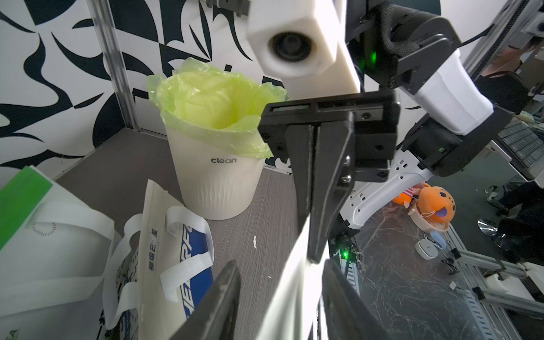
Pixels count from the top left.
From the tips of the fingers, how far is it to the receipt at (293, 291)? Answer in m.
0.013
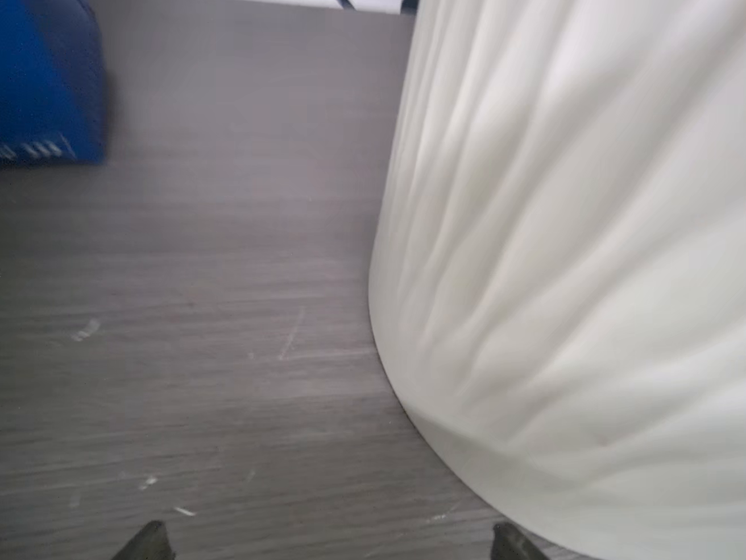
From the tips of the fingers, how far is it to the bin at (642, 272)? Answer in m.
0.084
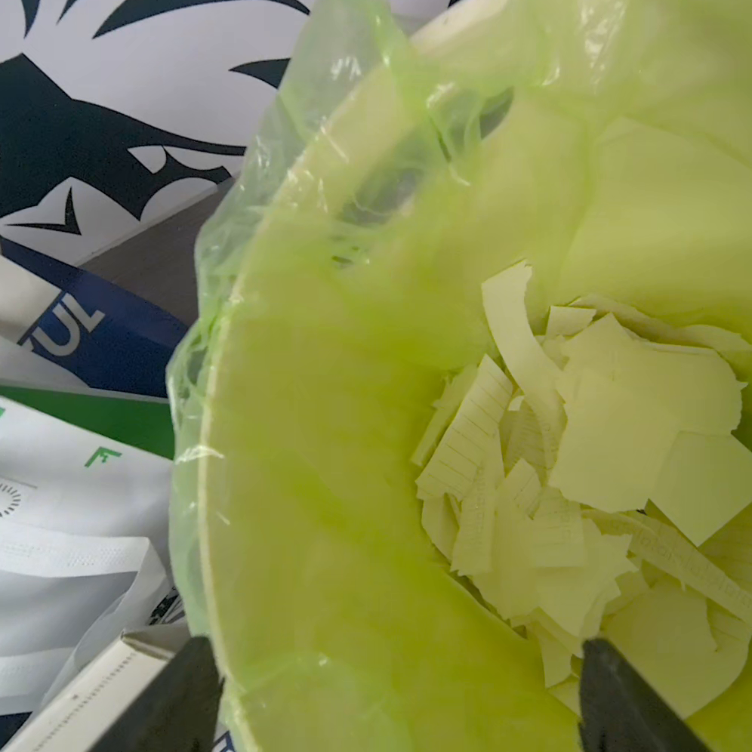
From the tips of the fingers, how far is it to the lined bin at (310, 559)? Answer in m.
0.073
